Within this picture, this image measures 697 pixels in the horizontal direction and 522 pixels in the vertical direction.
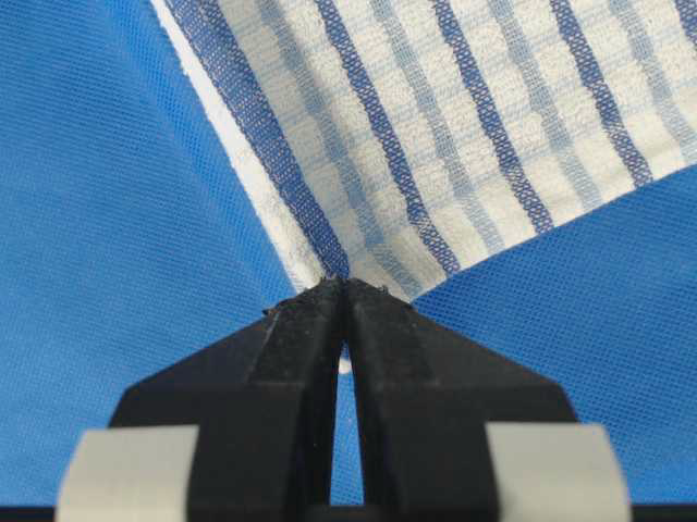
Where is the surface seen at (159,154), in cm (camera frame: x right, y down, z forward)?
(-4.6, -2.9, 17.7)

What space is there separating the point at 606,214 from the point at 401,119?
2.21 inches

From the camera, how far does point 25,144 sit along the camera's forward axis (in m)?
0.180

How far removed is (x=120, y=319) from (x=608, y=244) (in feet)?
0.414

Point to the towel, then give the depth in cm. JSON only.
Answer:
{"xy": [457, 131], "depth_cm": 17.4}

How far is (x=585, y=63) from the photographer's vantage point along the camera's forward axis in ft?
0.559

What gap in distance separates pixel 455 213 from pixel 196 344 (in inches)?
3.01

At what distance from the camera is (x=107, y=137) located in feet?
0.582

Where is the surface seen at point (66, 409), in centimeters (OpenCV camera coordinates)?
(-7.6, 3.8, 19.4)

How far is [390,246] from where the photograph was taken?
179mm

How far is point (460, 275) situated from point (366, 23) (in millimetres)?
66

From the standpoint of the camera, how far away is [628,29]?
0.532ft

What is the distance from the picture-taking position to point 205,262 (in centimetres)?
18.1

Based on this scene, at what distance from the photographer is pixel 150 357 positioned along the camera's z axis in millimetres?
190

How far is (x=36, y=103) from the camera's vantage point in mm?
177
